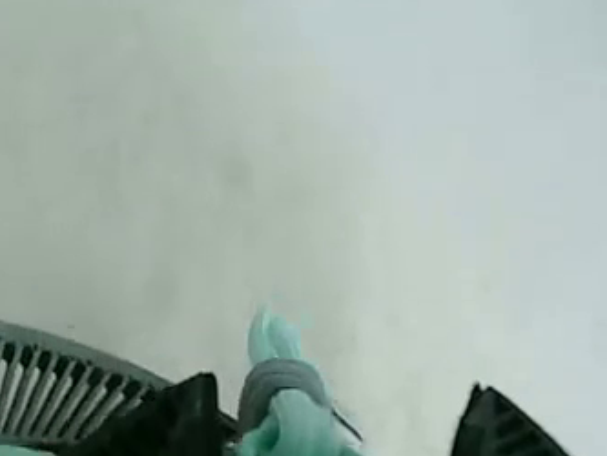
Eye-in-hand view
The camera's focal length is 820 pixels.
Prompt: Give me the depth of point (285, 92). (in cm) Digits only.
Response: 35.5

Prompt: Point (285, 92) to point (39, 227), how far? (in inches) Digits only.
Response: 4.6

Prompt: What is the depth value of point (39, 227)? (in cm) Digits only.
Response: 31.5

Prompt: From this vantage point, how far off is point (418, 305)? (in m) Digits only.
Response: 0.350

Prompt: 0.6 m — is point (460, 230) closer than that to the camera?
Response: yes

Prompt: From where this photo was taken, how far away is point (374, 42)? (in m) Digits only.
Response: 0.372

